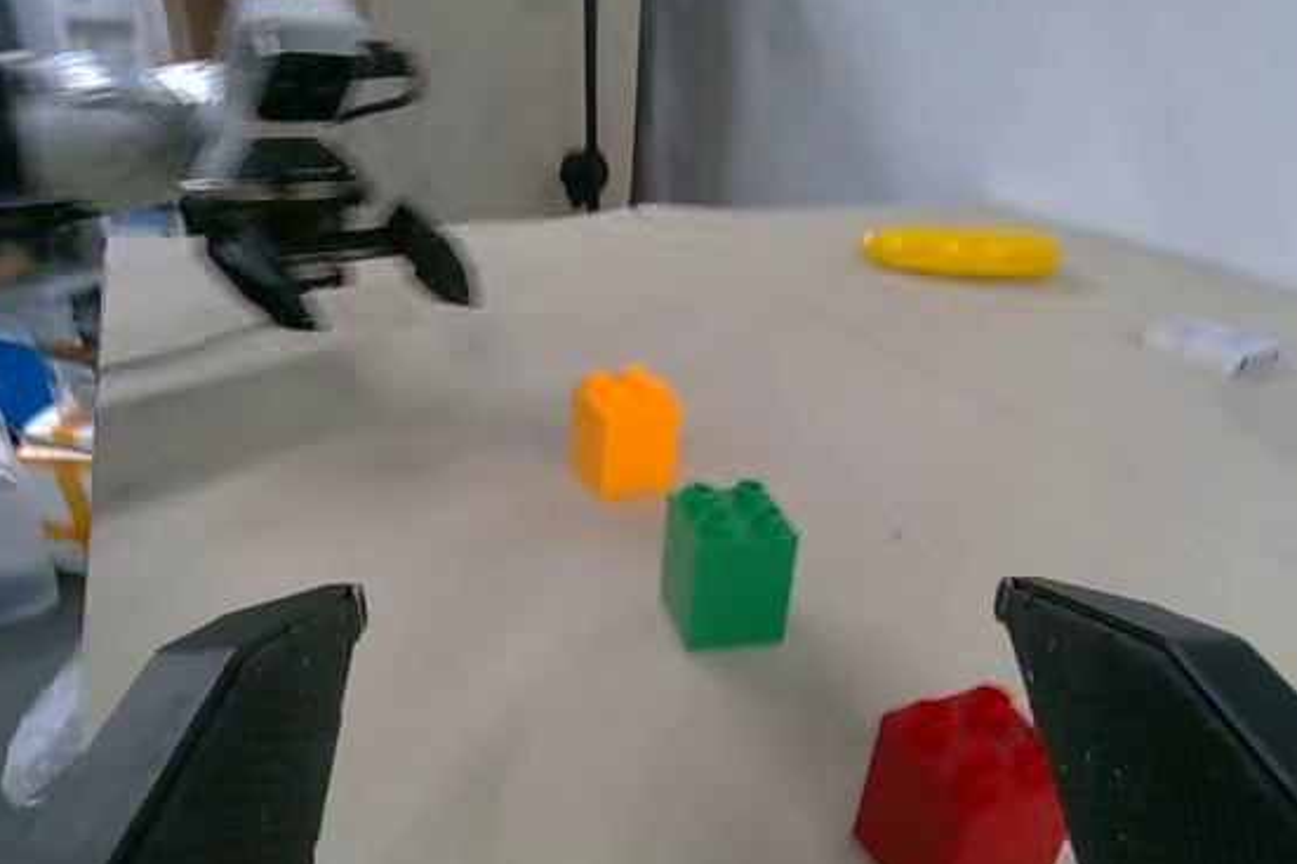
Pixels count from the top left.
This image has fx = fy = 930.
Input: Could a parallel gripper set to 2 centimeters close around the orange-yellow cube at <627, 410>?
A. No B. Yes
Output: A. No
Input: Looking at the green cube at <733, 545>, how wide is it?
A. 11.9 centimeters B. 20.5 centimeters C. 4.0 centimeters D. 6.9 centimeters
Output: C. 4.0 centimeters
